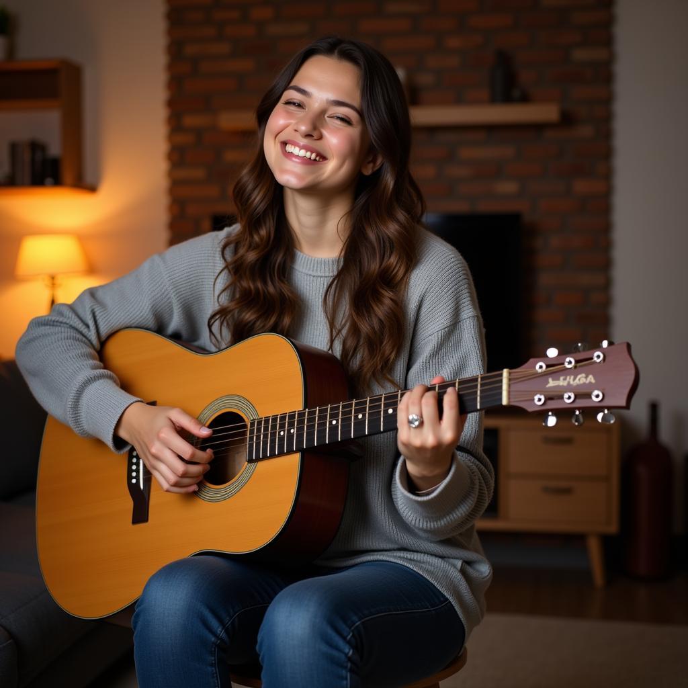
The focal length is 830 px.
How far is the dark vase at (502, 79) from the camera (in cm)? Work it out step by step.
Endpoints: (502, 49), (502, 103)
True span ≈ 22.7 cm
Span in the image = 103 - 49 = 54 px
Depth = focal length * true span / span in the image = 830 * 22.7 / 54 = 348.9 cm
